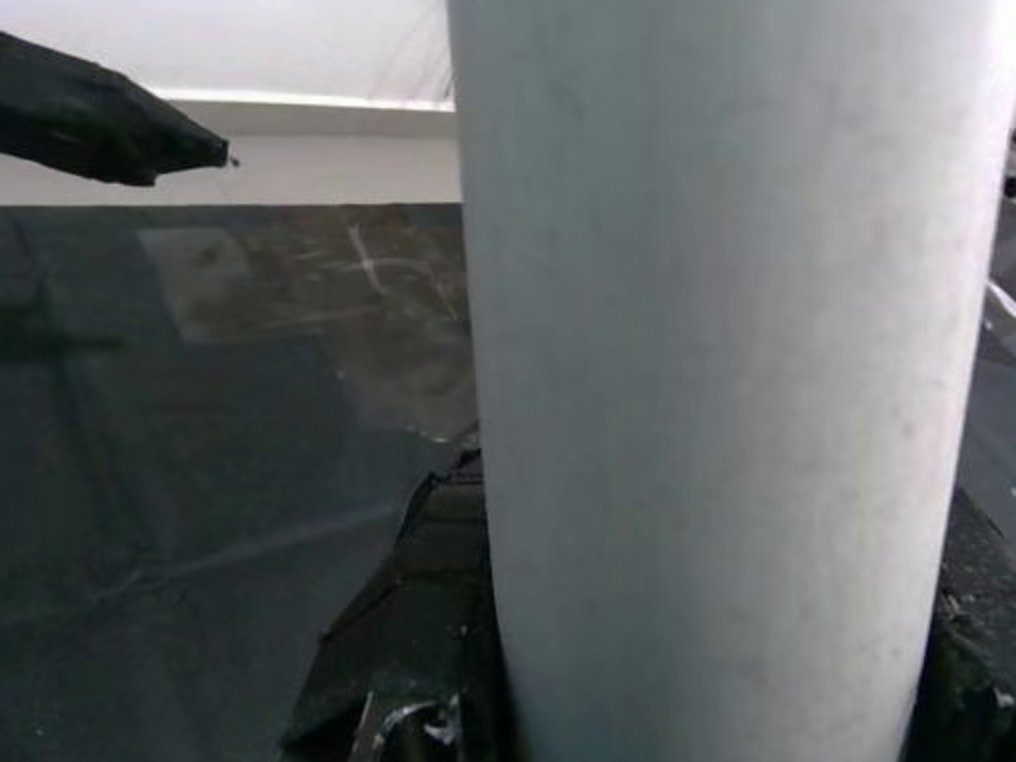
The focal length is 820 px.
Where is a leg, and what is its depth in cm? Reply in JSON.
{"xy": [725, 365], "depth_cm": 5.0}
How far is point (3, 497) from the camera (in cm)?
22.0
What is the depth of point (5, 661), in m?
0.20
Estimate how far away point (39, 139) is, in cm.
18.9
